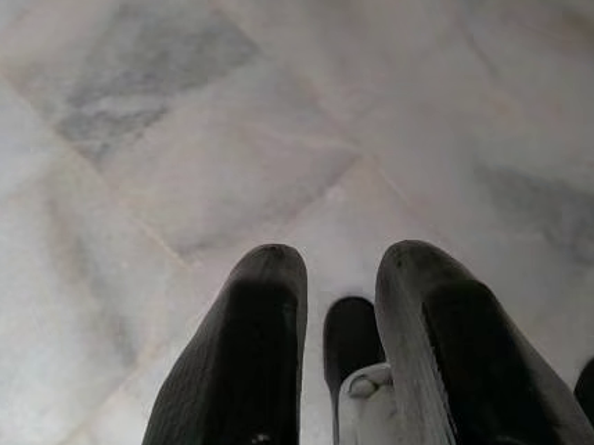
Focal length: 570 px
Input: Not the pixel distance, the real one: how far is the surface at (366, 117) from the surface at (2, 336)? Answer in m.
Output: I get 0.508 meters.
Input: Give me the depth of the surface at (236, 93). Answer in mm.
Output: The camera is 689 millimeters from the surface at (236, 93).
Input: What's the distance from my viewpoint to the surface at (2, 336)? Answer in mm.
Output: Estimated at 667 millimeters.
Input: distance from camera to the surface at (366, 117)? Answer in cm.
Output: It's 68.2 centimeters away.
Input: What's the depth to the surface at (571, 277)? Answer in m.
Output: About 0.657 meters.
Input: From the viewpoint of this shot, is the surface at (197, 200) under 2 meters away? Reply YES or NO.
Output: YES.
